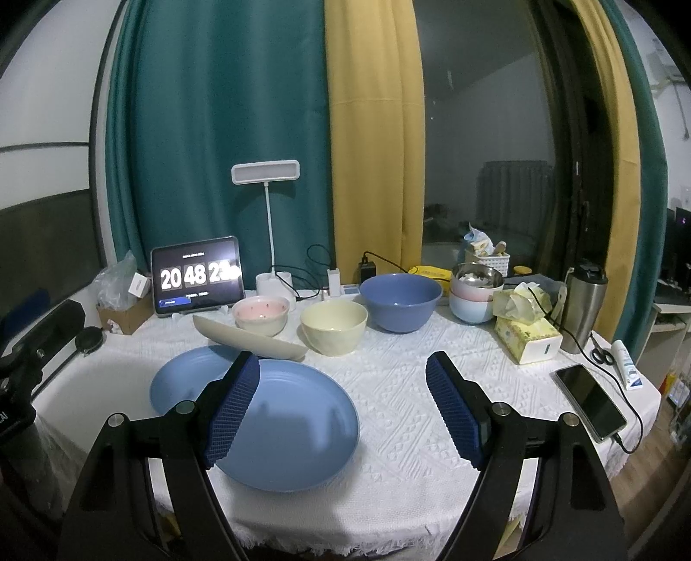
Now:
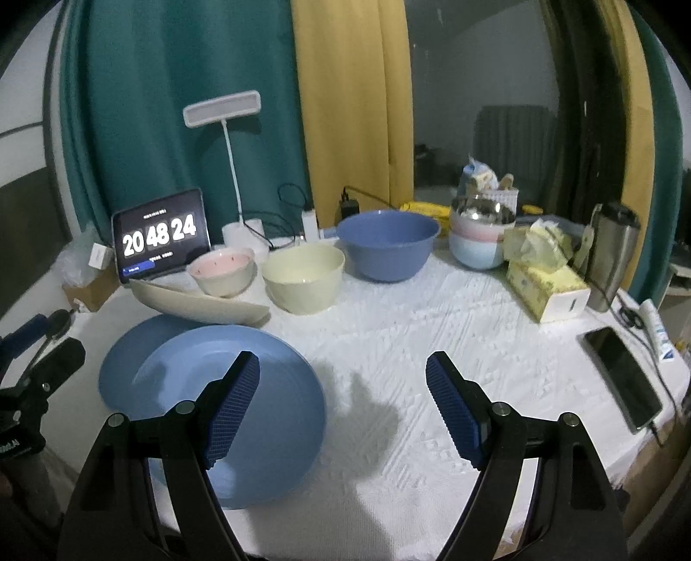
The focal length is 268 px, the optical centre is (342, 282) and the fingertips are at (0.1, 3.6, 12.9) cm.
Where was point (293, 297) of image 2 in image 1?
[325, 341]
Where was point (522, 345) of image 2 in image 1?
[503, 381]
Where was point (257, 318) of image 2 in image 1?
[299, 356]
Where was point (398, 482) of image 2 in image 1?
[412, 473]
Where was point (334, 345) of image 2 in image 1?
[358, 380]
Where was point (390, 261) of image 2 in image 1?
[401, 315]
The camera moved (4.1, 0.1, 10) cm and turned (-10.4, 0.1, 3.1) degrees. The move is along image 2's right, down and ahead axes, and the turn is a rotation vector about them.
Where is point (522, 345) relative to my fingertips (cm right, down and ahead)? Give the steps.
In image 1: (503, 381)
Lens distortion: too large to triangulate
Depth ≈ 26.4 cm
Right of the camera ≈ 21.8 cm
Down from the camera ≈ 7.7 cm
From the fingertips = (right, down, depth) - fingertips = (21.8, 7.7, 26.4) - (0.1, 3.6, 12.9) = (21.7, 4.1, 13.5) cm
Would closing now pinch that exact spot? no
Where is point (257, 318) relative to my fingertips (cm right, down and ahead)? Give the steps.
In image 1: (299, 356)
Lens distortion: small
With the camera's turn undone = (299, 356) rotated by (10.4, -0.1, -3.1) degrees = (303, 308)
Shift in x = 303 - 257 = 46 px
Pixels from centre = 303 - 342 = -39 px
Depth = (focal length * move right - pixels from centre * move ahead) / shift = (268 * 4.1 - (-39) * 10) / 46 = (1098.8 - (-390)) / 46 = 1488.8 / 46 = 32.4 cm
Right of the camera ≈ -10.7 cm
Down from the camera ≈ 4.6 cm
From the fingertips = (right, down, depth) - fingertips = (-10.7, 4.6, 32.4) - (0.1, 3.6, 12.9) = (-10.8, 1.0, 19.5) cm
Would closing now pinch that exact spot? no
